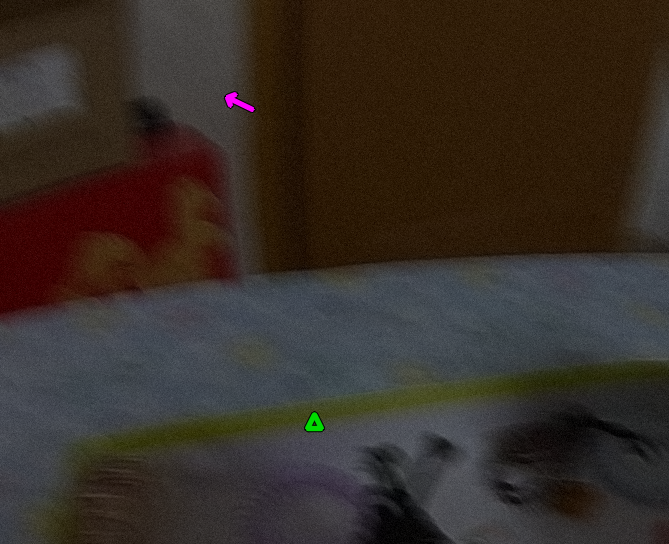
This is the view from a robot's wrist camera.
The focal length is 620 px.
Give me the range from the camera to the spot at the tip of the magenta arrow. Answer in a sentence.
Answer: The z-distance from the camera to the spot at the tip of the magenta arrow is 35.6 inches.
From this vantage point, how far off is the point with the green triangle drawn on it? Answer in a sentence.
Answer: The point with the green triangle drawn on it lies at roughly 9.8 inches from the camera.
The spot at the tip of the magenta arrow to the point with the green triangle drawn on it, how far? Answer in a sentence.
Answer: The estimated distance from the point with the green triangle drawn on it to the spot at the tip of the magenta arrow is 29.5 inches.
